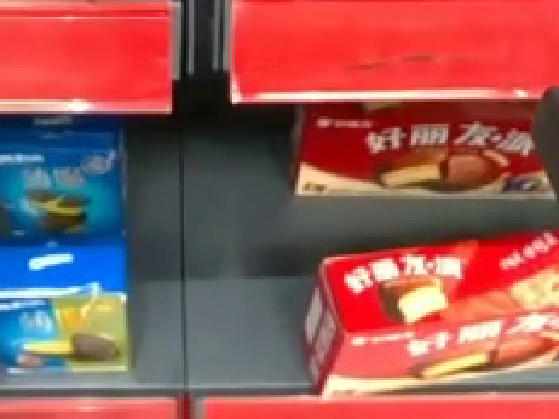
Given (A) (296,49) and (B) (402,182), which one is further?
(B) (402,182)

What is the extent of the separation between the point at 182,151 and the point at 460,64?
430mm

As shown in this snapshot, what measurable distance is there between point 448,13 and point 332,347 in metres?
0.302

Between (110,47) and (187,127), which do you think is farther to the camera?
(187,127)

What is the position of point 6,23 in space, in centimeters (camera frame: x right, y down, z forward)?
(-8.8, -5.9, 23.9)

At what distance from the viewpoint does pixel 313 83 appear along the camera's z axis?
25.8cm

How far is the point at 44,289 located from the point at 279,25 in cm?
27.1

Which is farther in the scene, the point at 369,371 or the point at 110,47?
the point at 369,371

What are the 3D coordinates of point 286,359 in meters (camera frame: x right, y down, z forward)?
(0.002, 0.105, 0.576)

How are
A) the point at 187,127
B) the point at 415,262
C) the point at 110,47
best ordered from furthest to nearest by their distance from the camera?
the point at 187,127 > the point at 415,262 > the point at 110,47

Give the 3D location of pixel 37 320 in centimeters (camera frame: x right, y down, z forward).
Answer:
(-15.1, 6.9, 48.2)

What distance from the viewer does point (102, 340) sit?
510mm

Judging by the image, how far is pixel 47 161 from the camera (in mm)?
524

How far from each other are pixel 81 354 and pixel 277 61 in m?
0.338

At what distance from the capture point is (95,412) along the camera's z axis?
0.554 m

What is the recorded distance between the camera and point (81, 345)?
513mm

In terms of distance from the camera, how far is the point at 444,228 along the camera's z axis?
2.152ft

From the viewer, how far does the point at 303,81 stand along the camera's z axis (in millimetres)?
257

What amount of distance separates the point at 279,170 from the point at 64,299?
0.257 meters

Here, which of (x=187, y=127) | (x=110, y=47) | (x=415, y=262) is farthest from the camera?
(x=187, y=127)

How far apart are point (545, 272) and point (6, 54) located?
388 mm

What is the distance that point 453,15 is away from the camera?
255 millimetres

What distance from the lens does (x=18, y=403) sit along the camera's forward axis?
53.9 cm
